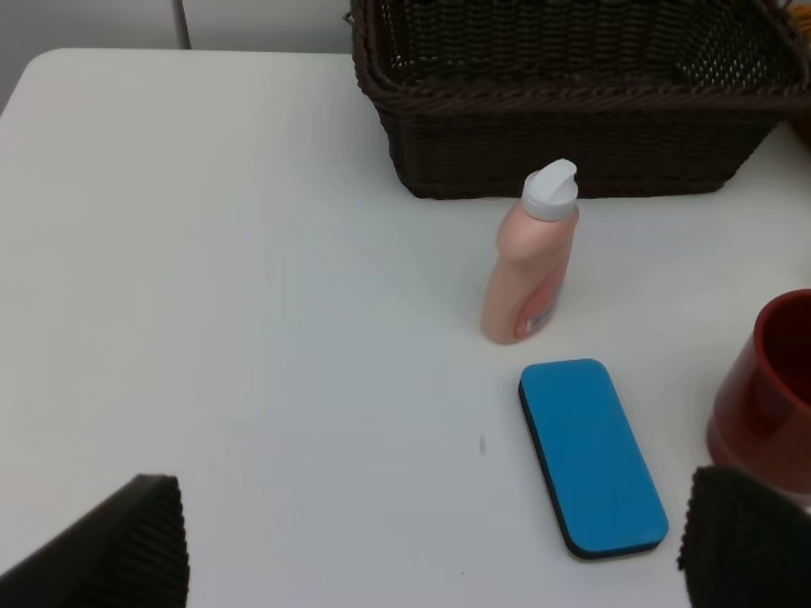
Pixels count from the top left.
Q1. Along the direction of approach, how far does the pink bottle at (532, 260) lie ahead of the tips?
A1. Looks like 28.7cm.

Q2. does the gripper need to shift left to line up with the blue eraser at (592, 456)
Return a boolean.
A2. False

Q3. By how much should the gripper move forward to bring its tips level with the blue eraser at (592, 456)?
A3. Around 24.6cm to go.

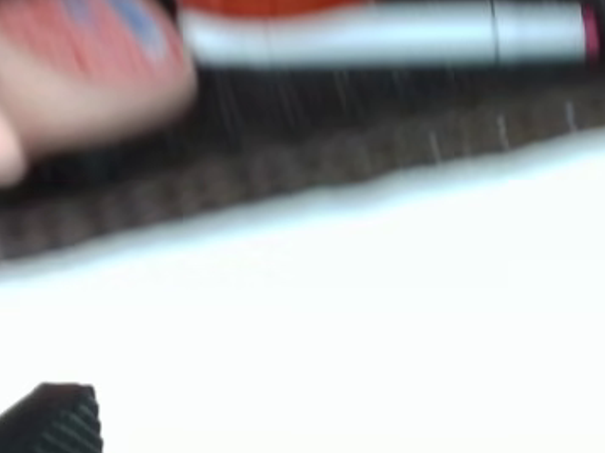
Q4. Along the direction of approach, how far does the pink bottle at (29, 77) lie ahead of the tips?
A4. Looks like 18.0cm.

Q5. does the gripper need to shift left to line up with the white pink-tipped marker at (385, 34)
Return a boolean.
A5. True

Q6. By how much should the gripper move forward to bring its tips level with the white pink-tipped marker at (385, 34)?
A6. Around 24.3cm to go.

